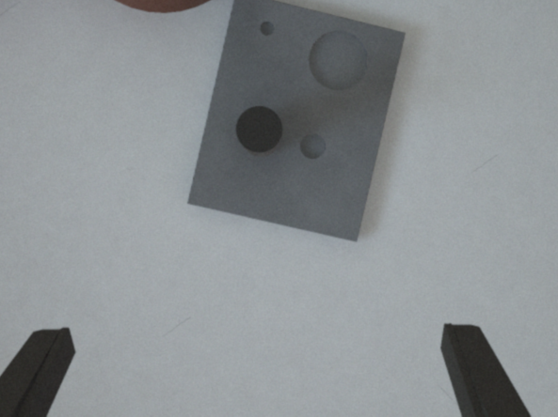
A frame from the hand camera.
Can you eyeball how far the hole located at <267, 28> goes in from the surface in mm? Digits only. 3
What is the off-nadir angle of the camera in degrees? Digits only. 3
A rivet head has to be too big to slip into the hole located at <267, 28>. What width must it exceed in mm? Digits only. 8
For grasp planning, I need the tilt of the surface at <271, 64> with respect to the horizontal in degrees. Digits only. 0
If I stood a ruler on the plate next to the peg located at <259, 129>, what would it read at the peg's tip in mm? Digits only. 54
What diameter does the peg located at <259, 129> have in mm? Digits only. 22
